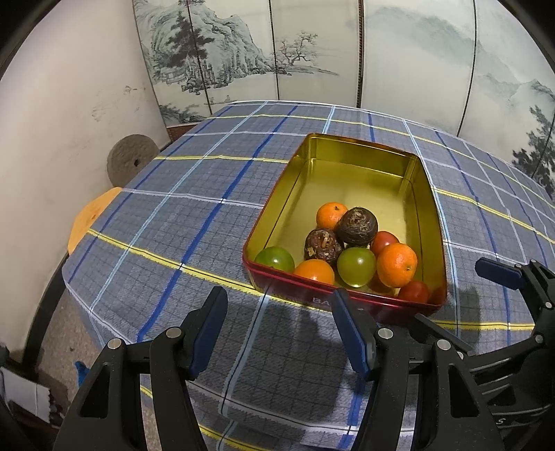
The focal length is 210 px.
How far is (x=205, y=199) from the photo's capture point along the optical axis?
291 millimetres

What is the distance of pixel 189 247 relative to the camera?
0.237 metres

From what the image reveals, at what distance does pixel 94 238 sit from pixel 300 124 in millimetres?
475

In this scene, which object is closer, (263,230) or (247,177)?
(263,230)

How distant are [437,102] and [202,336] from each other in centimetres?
104.6

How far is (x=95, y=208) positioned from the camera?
584mm

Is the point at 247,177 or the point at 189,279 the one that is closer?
the point at 189,279

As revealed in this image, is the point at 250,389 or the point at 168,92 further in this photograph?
the point at 168,92

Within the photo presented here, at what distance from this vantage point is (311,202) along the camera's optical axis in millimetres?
265

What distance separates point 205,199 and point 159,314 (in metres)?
0.170

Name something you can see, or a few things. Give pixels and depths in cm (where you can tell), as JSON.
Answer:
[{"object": "red tin", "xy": [350, 298]}, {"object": "tabletop", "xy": [180, 222], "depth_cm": 26.5}]

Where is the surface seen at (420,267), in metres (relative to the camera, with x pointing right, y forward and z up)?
(0.155, 0.194, -0.036)

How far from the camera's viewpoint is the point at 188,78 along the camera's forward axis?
3.382 feet

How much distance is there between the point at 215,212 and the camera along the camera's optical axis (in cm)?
27.1

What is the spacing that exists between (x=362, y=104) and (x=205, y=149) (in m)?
0.734

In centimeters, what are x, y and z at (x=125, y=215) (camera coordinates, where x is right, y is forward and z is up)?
(-25.5, 29.0, 3.2)

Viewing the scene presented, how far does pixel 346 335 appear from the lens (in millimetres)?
86

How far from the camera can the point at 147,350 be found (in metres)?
0.064
